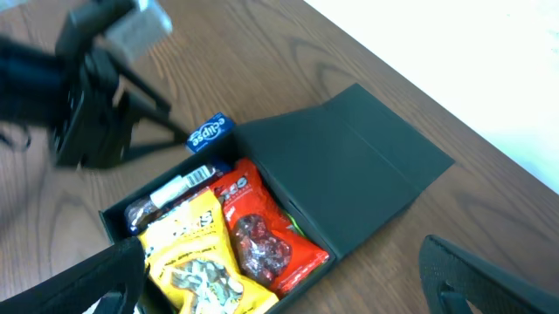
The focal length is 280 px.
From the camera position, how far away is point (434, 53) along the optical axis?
1.453 ft

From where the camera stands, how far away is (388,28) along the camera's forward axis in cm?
49.1

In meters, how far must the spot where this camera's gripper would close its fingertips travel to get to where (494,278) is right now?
0.059

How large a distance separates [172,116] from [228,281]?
30.1 centimetres

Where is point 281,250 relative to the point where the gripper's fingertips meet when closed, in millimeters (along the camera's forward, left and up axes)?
(209, -5, -67)

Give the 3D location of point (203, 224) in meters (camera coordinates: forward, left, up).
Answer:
(0.313, 0.081, -0.076)

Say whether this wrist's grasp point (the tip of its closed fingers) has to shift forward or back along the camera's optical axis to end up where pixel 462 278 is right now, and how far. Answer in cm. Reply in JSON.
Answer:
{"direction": "back", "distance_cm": 2.2}

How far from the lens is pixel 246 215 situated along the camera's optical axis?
1.043ft

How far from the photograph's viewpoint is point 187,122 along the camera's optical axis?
47.1 cm

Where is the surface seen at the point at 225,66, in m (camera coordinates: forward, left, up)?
(0.531, 0.096, 0.167)

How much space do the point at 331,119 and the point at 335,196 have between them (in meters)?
0.156

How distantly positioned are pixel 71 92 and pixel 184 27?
46.0 cm

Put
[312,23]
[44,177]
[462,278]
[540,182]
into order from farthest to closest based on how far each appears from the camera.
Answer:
1. [312,23]
2. [44,177]
3. [540,182]
4. [462,278]

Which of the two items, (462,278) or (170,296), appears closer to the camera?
(462,278)

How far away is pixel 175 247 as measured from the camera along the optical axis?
30.2 cm

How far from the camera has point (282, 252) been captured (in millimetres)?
303

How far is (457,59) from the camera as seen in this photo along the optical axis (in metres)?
0.417

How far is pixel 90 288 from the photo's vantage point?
0.234ft

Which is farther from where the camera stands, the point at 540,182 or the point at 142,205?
the point at 540,182

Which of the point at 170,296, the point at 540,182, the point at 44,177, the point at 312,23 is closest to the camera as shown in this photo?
the point at 170,296

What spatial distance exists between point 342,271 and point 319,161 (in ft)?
0.454

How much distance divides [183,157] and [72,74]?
0.243m

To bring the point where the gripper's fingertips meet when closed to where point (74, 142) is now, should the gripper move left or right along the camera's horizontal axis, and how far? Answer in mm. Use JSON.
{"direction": "left", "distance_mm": 153}

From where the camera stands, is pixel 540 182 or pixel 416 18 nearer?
pixel 540 182

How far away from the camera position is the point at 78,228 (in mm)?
390

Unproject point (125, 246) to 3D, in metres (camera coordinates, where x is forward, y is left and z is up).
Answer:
(0.087, 0.047, -0.028)

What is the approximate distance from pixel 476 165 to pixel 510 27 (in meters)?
0.182
